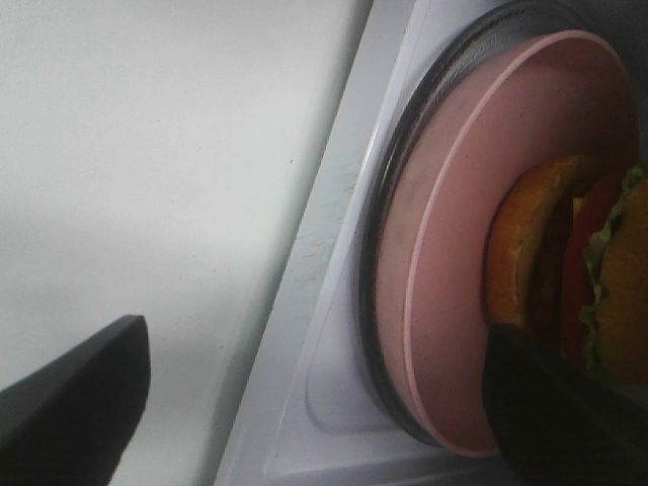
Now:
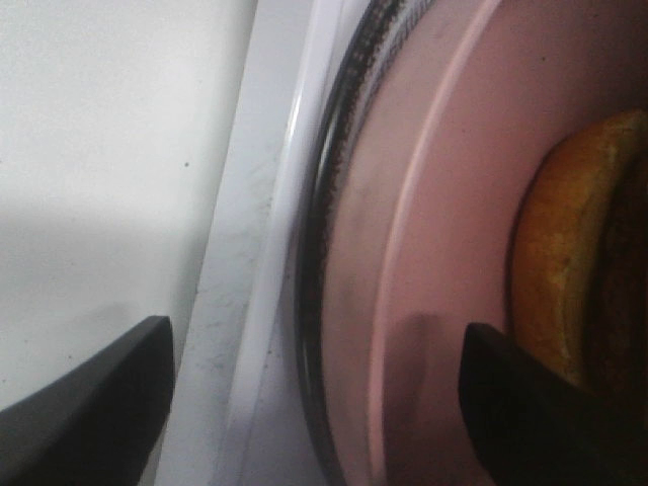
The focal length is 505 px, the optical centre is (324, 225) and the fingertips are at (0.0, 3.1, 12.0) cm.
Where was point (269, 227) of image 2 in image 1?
[351, 201]
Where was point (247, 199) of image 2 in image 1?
[336, 184]
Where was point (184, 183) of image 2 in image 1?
[289, 171]
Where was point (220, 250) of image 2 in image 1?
[314, 212]
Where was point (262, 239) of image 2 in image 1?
[346, 207]
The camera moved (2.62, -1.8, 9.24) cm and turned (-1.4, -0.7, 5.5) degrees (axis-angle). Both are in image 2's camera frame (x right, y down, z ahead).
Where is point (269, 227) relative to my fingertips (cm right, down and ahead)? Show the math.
Match in image 1: (351, 201)
Lens distortion: small
Corrected for the turn = (351, 201) rotated by (1.4, 0.7, -5.5) degrees = (354, 186)
Parallax in x = 354 - 269 = 85 px
Pixels from centre = 354 - 324 = 30 px
Depth = (focal length * move right - pixels from centre * move ahead) / parallax = (505 * 2.62 - 30 * 9.24) / 85 = (1323.1 - 277.2) / 85 = 1045.9 / 85 = 12.3 cm
Right of the camera = (x - centre x) * depth / focal length = (269 - 324) * 12.3 / 505 = -1.3 cm
Down from the camera = (y - centre y) * depth / focal length = (227 - 225) * 12.3 / 505 = 0.0 cm
From the fingertips = (right, down, depth) - fingertips = (-1.3, 0.0, 12.3) - (0.0, 3.1, 12.0) = (-1.3, -3.1, 0.3) cm
Is that point where the fingertips would close? no
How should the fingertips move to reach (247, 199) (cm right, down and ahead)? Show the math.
Match in image 1: (336, 184)
Lens distortion: small
Corrected for the turn = (336, 184) rotated by (1.4, 0.7, -5.5) degrees = (338, 170)
Parallax in x = 338 - 247 = 91 px
Pixels from centre = 338 - 324 = 14 px
Depth = (focal length * move right - pixels from centre * move ahead) / parallax = (505 * 2.62 - 14 * 9.24) / 91 = (1323.1 - 129.36) / 91 = 1193.74 / 91 = 13.1 cm
Right of the camera = (x - centre x) * depth / focal length = (247 - 324) * 13.1 / 505 = -2.0 cm
Down from the camera = (y - centre y) * depth / focal length = (199 - 225) * 13.1 / 505 = -0.7 cm
From the fingertips = (right, down, depth) - fingertips = (-2.0, -0.7, 13.1) - (0.0, 3.1, 12.0) = (-2.0, -3.8, 1.1) cm
Is that point where the fingertips would close? no
